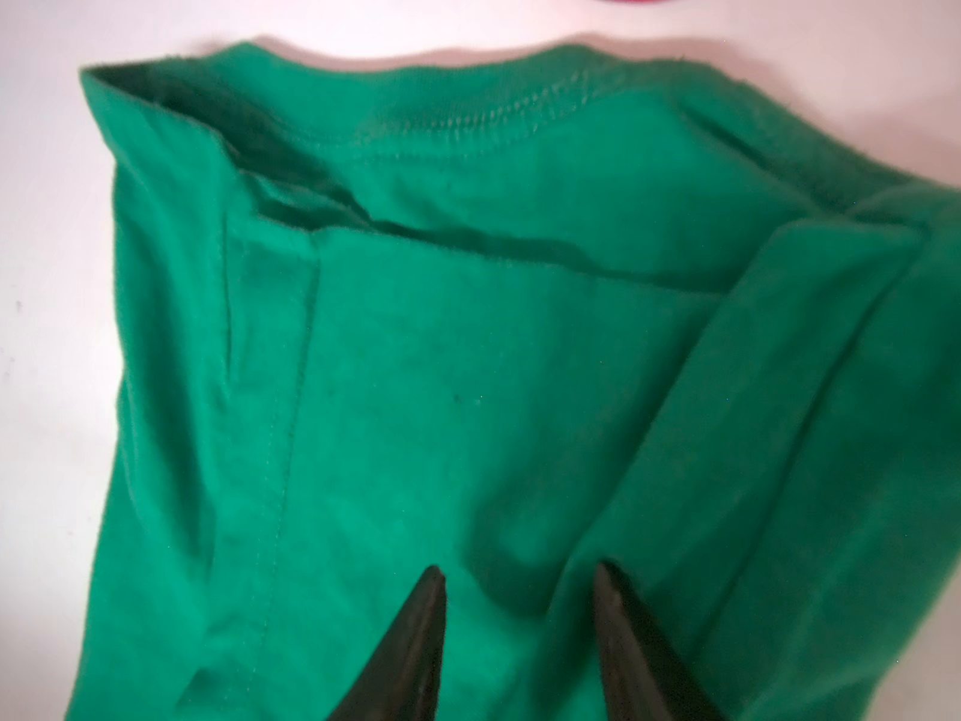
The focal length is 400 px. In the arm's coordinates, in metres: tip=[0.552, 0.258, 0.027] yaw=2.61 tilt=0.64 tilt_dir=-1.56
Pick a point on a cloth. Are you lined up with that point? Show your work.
Cloth: at (531, 316)
Spot straight below the gripper: (517, 585)
Error right in the image: about 0.004 m
Error up in the image: about 0.059 m
Image right, in the arm's axes = (cos(yaw), sin(yaw)) = (cos(2.61), sin(2.61)) = (-0.862, 0.507)
Image up, in the arm's axes = (-sin(yaw), cos(yaw)) = (-0.507, -0.862)
Move = error right * image right + error up * image up = 0.004 * (-0.862, 0.507) + 0.059 * (-0.507, -0.862) = (-0.033, -0.049) m
Goal = tip + move = (0.552, 0.258) + (-0.033, -0.049) = (0.519, 0.209) m
Distance to move = sqrt((-0.033)^2 + (-0.049)^2) = 0.059 m
Lined up (within 0.02 m)? 0.059 >= 0.02, so no
